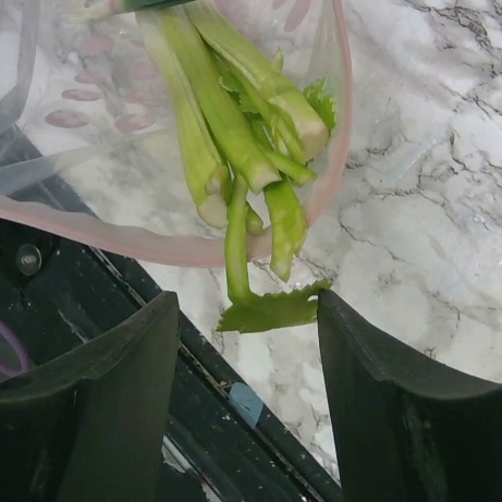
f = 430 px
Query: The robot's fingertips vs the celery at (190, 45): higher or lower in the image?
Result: Lower
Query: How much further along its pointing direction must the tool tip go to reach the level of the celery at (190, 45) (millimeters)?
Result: 115 mm
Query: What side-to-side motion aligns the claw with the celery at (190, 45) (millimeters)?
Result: Left by 27 mm
